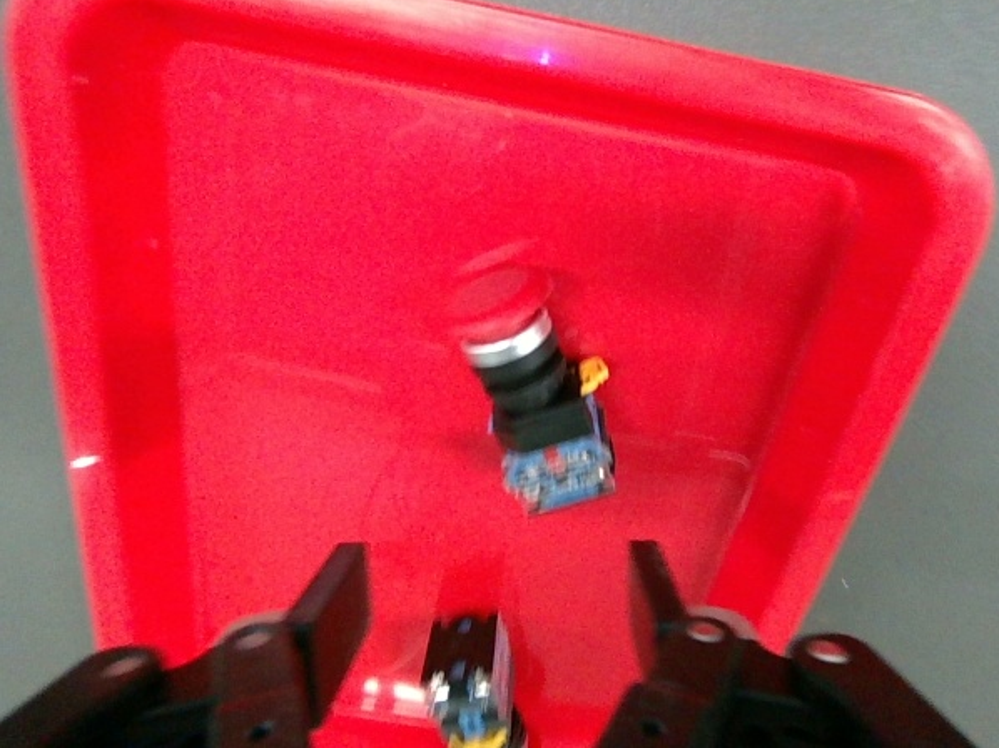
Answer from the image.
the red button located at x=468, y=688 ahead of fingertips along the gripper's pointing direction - 0.083 m
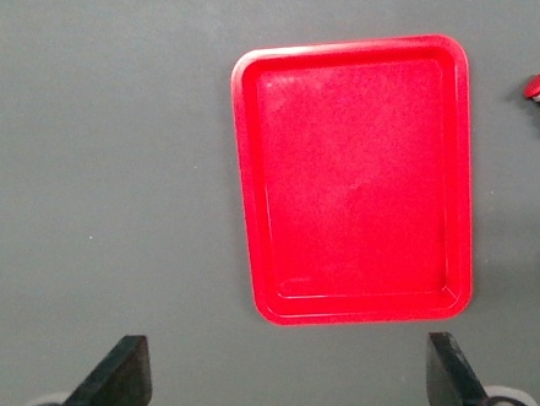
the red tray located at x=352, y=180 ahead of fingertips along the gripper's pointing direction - 0.419 m
